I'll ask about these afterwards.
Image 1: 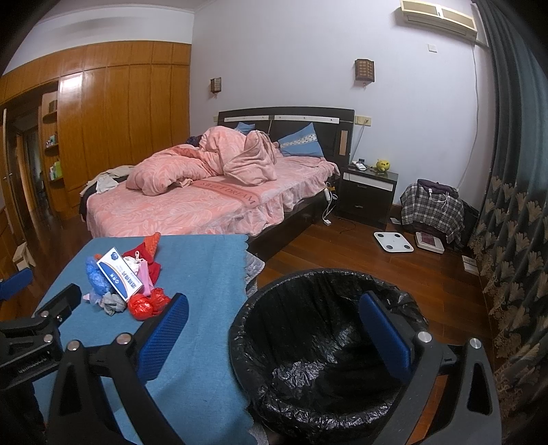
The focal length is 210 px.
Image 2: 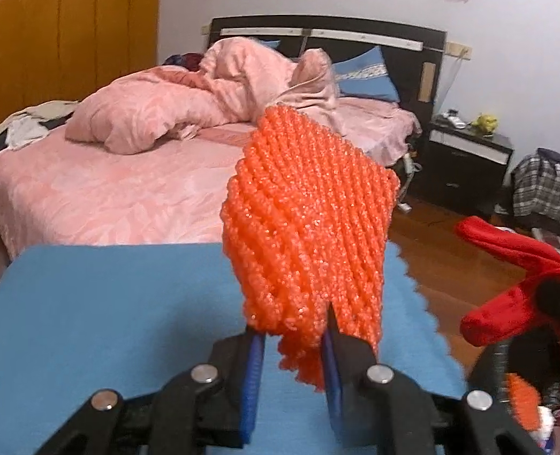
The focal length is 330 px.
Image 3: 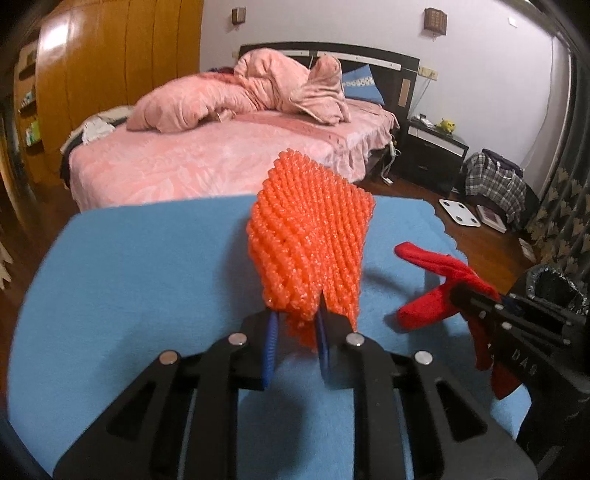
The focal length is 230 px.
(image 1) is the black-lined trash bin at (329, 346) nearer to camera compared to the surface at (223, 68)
Yes
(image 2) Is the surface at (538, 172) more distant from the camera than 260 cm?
No
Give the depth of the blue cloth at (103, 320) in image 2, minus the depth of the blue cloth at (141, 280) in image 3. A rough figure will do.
15 cm
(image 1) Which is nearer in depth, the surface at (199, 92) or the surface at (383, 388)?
The surface at (383, 388)
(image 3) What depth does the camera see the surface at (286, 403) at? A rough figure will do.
12 cm
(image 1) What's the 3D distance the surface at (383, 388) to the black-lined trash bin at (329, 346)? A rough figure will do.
19 cm
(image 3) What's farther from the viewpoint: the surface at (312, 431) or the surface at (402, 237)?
The surface at (402, 237)
